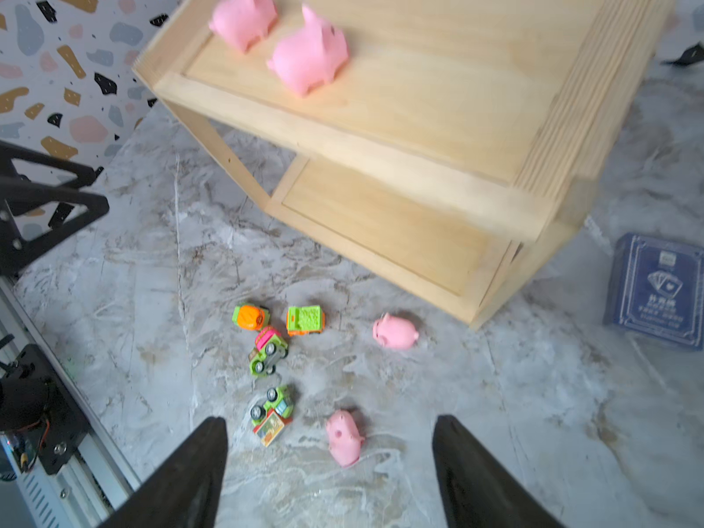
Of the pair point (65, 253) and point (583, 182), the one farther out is point (65, 253).
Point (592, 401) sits 28cm from the camera.
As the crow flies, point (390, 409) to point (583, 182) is 26cm.
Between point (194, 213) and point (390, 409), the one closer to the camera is point (390, 409).
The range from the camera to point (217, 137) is 30cm.
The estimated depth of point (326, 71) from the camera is 18cm.
